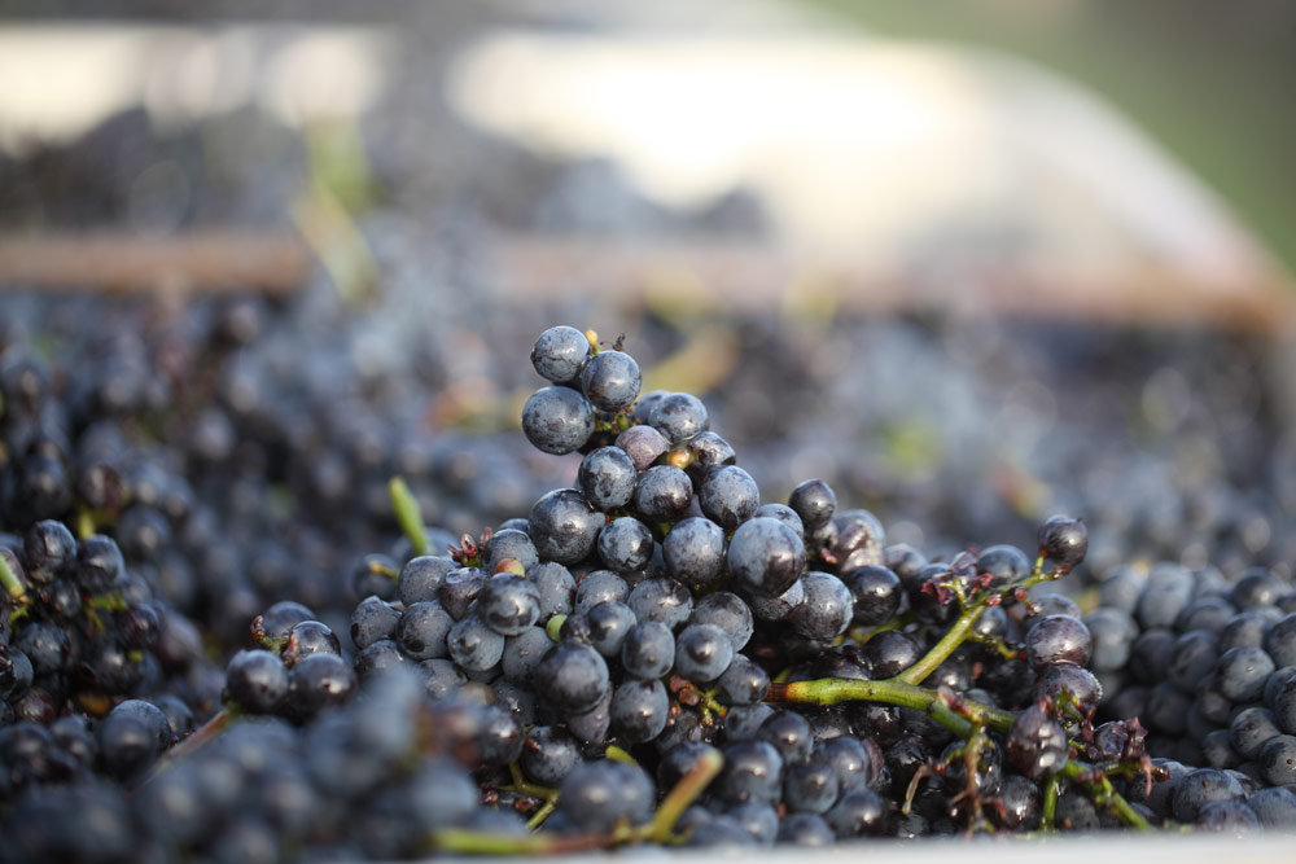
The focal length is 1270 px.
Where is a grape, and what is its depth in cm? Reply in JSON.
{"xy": [766, 557], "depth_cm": 21.5}
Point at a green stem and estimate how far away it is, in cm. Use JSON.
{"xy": [586, 841], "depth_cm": 19.0}
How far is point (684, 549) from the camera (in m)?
0.220
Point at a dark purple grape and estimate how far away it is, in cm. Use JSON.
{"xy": [605, 795], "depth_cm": 19.7}
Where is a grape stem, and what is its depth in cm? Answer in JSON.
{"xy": [958, 705], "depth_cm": 21.8}
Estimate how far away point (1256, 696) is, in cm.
24.4
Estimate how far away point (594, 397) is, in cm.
23.0
